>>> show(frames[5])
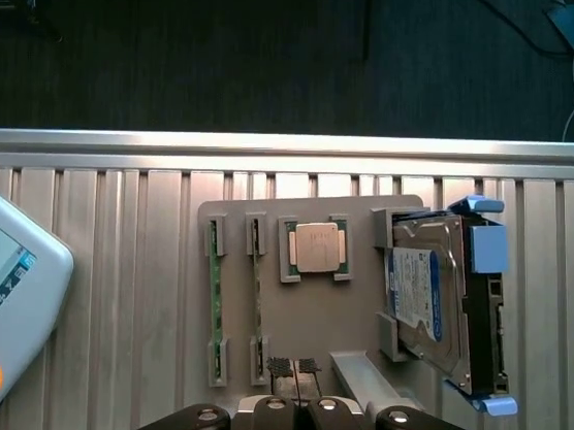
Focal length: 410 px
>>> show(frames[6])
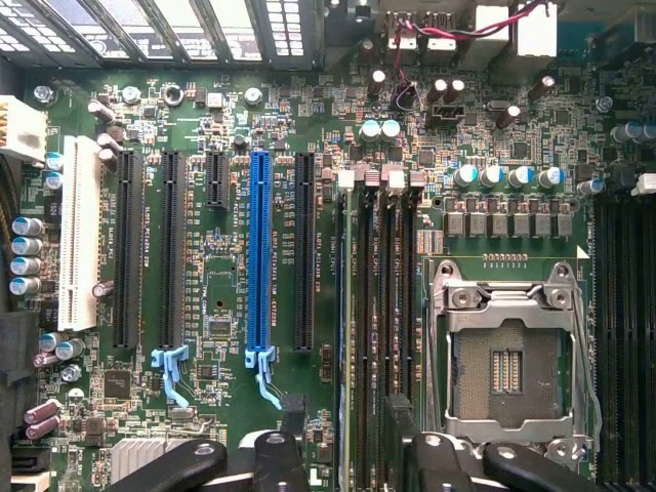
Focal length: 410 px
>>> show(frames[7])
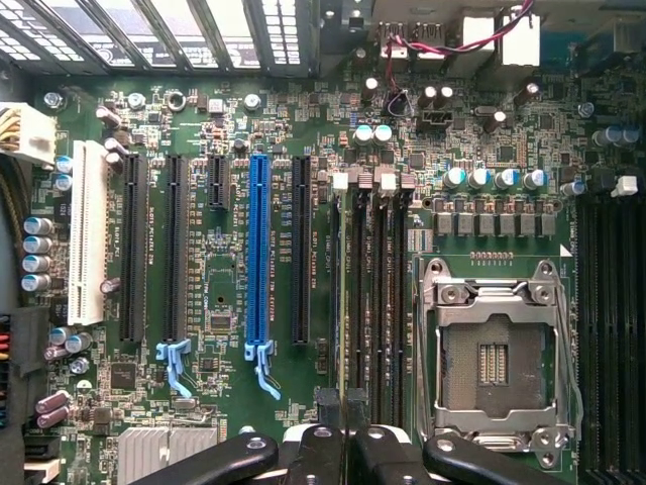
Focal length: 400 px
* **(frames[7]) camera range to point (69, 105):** 200 millimetres
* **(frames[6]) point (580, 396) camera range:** 189 millimetres
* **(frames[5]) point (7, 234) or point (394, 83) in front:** Point (7, 234)
